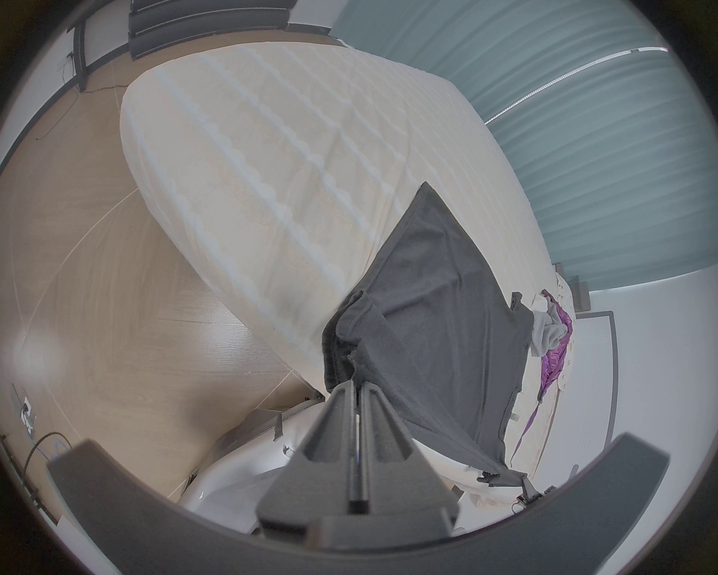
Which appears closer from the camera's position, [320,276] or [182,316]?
[320,276]

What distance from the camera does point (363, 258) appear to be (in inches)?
9.01

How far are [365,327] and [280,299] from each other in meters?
0.085

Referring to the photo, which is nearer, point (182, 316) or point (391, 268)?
point (391, 268)

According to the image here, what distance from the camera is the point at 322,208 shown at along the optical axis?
21.1 centimetres

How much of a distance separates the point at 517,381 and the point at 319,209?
2.139 feet

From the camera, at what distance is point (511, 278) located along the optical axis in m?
0.467

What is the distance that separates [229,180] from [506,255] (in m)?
0.643

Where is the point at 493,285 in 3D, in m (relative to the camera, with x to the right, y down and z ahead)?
(0.298, -0.004, 0.374)

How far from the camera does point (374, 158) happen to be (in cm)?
26.3

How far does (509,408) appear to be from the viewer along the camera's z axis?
0.392 metres

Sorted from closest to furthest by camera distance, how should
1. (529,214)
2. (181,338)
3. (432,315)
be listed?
(432,315), (181,338), (529,214)

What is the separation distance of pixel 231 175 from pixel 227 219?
52mm

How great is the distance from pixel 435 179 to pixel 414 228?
6.14 inches

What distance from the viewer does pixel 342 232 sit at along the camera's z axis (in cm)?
21.9

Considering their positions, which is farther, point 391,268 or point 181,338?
point 181,338

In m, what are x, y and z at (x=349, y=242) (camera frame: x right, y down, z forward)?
(-0.009, -0.053, 0.223)

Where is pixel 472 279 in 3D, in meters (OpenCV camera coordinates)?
(0.213, -0.015, 0.329)

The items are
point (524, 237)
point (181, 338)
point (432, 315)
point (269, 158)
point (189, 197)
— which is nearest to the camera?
point (189, 197)

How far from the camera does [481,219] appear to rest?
41.3 centimetres

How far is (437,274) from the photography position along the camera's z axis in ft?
0.911

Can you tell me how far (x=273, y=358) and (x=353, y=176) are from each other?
517 millimetres

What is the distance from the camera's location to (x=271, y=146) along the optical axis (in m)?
0.186
